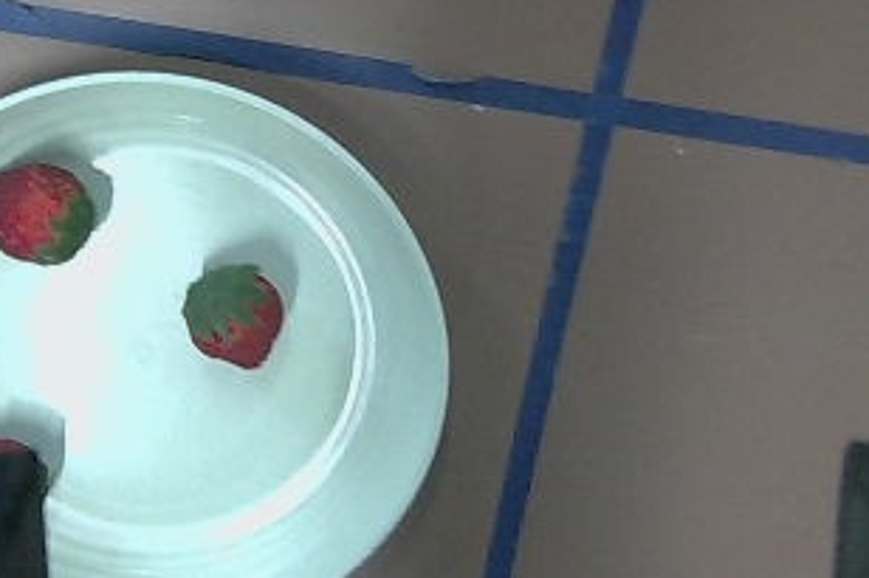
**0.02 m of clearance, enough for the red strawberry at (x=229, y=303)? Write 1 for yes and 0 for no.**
0

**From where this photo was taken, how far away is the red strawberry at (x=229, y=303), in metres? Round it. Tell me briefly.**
Approximately 0.42 m.

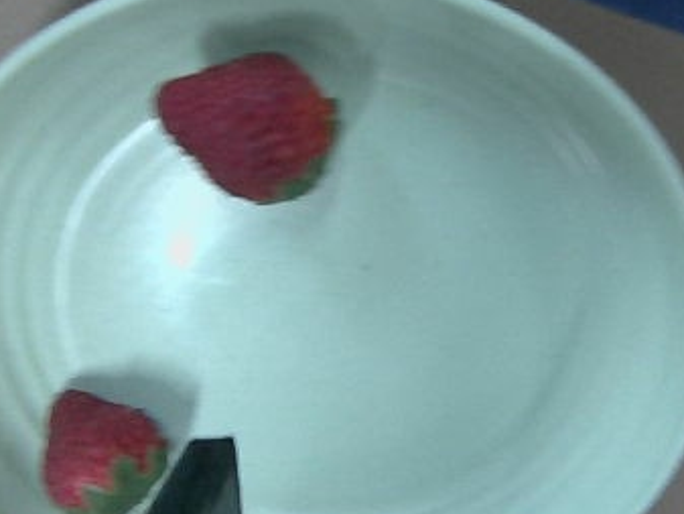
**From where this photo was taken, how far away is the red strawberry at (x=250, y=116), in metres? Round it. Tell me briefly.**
Approximately 0.21 m.

